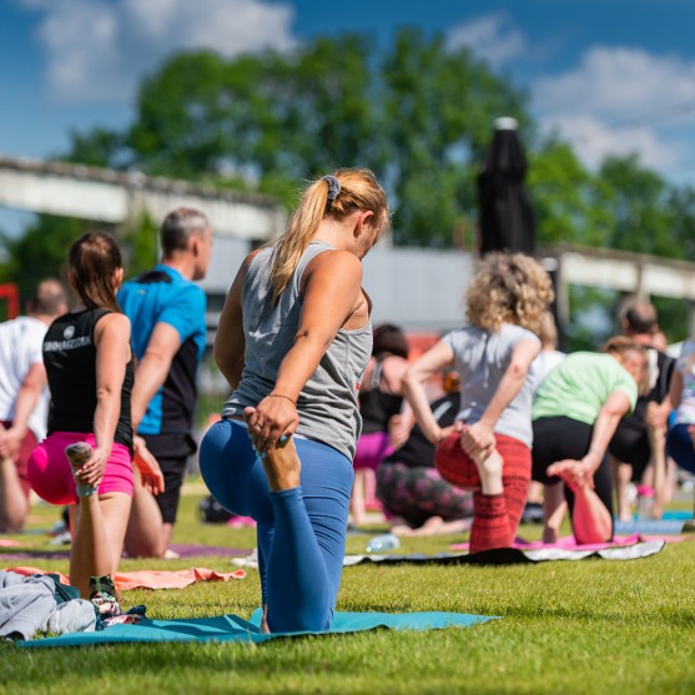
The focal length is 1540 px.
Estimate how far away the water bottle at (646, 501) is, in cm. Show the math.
Endpoints: (645, 484), (645, 519)
Real size ≈ 33.1 cm
Apparent size = 519 - 484 = 35 px
Depth = focal length · real size / apparent size = 1540 · 33.1 / 35 = 1456.4 cm
